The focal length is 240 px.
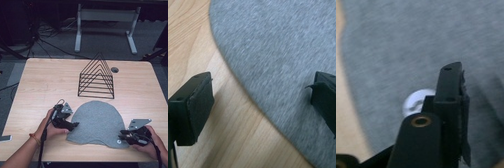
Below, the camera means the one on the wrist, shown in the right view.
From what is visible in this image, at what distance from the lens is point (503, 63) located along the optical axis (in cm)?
14.0

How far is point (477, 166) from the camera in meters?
0.13

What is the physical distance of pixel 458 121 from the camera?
0.232 ft

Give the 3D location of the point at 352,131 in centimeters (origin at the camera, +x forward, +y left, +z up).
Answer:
(15.2, 3.8, -2.7)

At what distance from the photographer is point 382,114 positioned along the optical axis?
0.15 meters

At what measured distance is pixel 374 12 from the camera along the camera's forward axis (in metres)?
0.16

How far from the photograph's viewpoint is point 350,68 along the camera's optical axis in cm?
16.1

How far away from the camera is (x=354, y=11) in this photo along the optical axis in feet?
0.54

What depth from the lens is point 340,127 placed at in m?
0.15

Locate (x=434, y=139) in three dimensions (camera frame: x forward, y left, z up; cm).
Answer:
(5.9, -0.4, -1.3)

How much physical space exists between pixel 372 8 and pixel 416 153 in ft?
0.42

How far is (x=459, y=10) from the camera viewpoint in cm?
15.5

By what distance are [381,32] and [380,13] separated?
1.3 centimetres

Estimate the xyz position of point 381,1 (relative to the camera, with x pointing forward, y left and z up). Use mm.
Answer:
(163, 25, 55)
